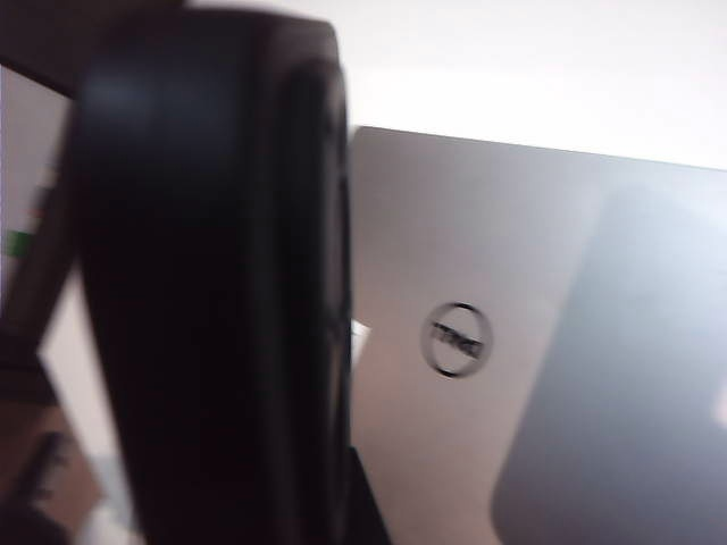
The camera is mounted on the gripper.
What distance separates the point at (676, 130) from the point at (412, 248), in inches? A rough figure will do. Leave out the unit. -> 6
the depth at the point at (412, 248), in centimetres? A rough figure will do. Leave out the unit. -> 32
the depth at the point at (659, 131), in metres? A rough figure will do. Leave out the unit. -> 0.26
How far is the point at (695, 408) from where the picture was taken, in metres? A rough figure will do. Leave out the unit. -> 0.20
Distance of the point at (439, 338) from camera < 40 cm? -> yep
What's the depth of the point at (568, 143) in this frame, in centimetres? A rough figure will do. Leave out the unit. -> 29
